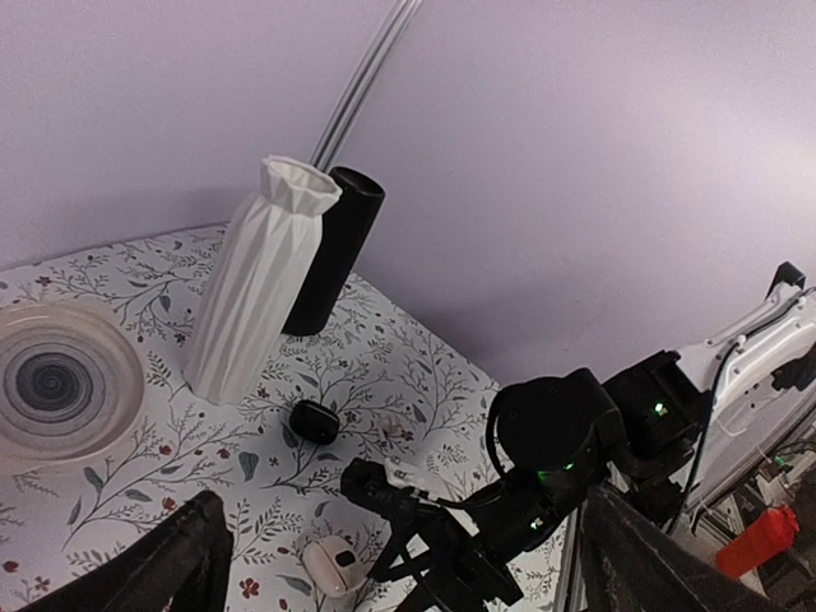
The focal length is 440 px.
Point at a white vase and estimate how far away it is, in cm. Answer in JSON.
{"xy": [254, 274], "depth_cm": 32.8}
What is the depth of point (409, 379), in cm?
61.1
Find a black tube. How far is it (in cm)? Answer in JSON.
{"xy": [333, 247], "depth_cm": 49.5}
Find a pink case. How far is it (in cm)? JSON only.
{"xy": [334, 565], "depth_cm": 32.5}
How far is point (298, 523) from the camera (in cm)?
34.3
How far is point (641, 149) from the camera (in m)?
0.593
